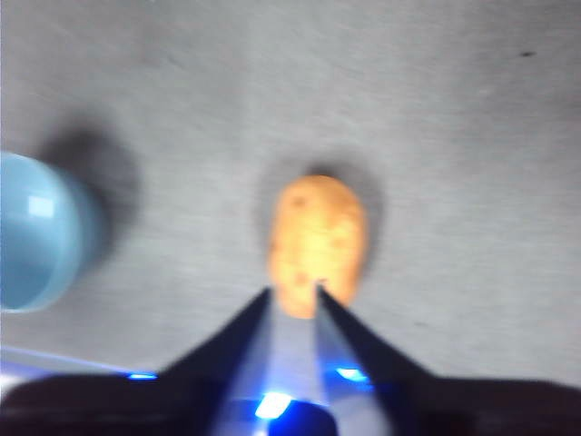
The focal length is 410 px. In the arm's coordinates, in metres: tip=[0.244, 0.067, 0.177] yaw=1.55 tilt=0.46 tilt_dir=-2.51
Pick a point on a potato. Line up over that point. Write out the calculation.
Potato: pixel (320, 226)
Spot straight below the gripper: (354, 256)
Offset right in the picture: about -0.020 m
Offset up in the picture: about 0.019 m
Picture right, in the arm's axes = (cos(yaw), sin(yaw)) = (cos(1.55), sin(1.55)) = (0.021, 1.000)
Picture up, in the arm's axes = (-sin(yaw), cos(yaw)) = (-1.000, 0.021)
Move = offset right * picture right + offset up * picture up = -0.020 * (0.021, 1.000) + 0.019 * (-1.000, 0.021) = (-0.019, -0.020) m
Goal = tip + move = (0.244, 0.067) + (-0.019, -0.020) = (0.225, 0.047) m
Length of the move = sqrt((-0.019)^2 + (-0.020)^2) = 0.028 m
Lined up to begin with (within 0.02 m)? 0.028 >= 0.02, so no
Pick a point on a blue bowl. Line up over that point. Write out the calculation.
Blue bowl: pixel (53, 220)
Spot straight below the gripper: (354, 256)
Offset right in the picture: about -0.262 m
Offset up in the picture: about 0.017 m
Picture right, in the arm's axes = (cos(yaw), sin(yaw)) = (cos(1.55), sin(1.55)) = (0.021, 1.000)
Picture up, in the arm's axes = (-sin(yaw), cos(yaw)) = (-1.000, 0.021)
Move = offset right * picture right + offset up * picture up = -0.262 * (0.021, 1.000) + 0.017 * (-1.000, 0.021) = (-0.023, -0.262) m
Goal = tip + move = (0.244, 0.067) + (-0.023, -0.262) = (0.221, -0.195) m
Length of the move = sqrt((-0.023)^2 + (-0.262)^2) = 0.263 m
Lined up to begin with (within 0.02 m)? 0.263 >= 0.02, so no
